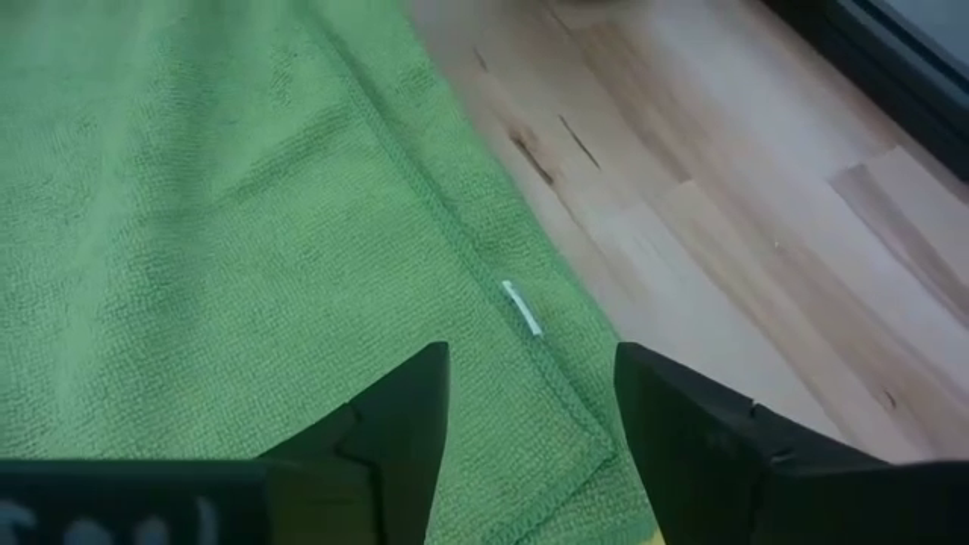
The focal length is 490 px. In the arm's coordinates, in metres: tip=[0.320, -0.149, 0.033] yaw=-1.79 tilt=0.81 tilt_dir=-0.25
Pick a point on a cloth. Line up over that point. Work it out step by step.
Cloth: at (267, 221)
Where the gripper would land: (517, 399)
Offset right in the image ≈ -0.088 m
Offset up in the image ≈ 0.063 m
Image right, in the arm's axes = (cos(yaw), sin(yaw)) = (cos(-1.79), sin(-1.79)) = (-0.217, -0.976)
Image up, in the arm's axes = (-sin(yaw), cos(yaw)) = (0.976, -0.217)
Move = offset right * image right + offset up * image up = -0.088 * (-0.217, -0.976) + 0.063 * (0.976, -0.217) = (0.081, 0.072) m
Goal = tip + move = (0.320, -0.149) + (0.081, 0.072) = (0.401, -0.077) m
Distance to move = sqrt(0.081^2 + 0.072^2) = 0.108 m
Lined up before the move (within 0.02 m)? 0.108 >= 0.02, so no
